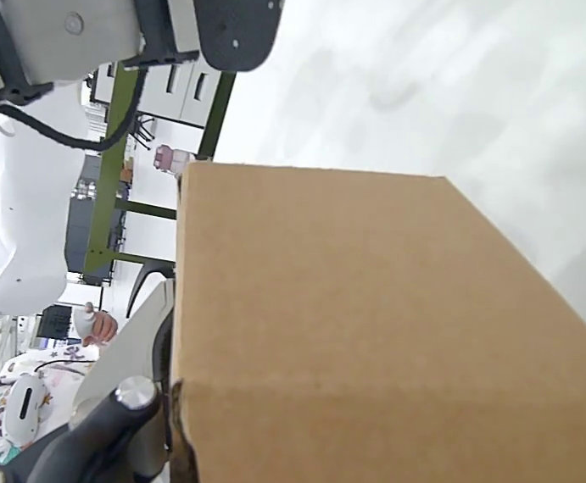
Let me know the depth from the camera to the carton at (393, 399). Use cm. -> approximately 6.4 cm
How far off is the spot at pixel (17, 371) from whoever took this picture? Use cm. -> approximately 86.9 cm
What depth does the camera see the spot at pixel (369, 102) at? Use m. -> approximately 0.294 m
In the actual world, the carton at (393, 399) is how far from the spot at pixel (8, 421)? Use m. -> approximately 1.023 m
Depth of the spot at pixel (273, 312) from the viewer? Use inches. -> approximately 3.0 in
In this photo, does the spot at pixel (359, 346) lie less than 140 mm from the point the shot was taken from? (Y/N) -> Y
